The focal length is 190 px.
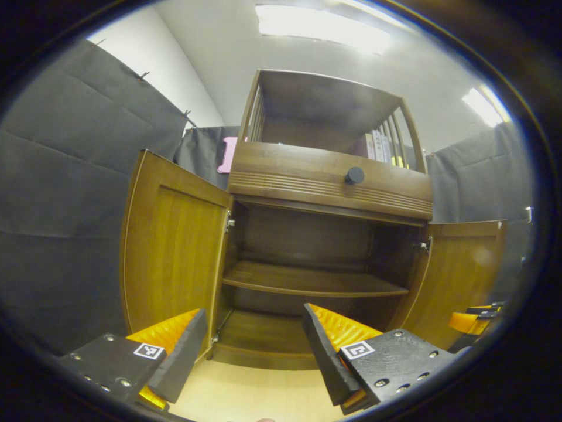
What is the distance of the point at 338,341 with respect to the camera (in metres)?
0.079

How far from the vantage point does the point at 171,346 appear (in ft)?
0.199

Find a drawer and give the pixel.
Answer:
[332, 182]

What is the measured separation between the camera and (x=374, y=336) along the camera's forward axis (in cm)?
7.8

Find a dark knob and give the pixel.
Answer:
(354, 175)

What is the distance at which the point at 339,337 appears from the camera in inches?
3.27

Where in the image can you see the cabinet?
[320, 234]
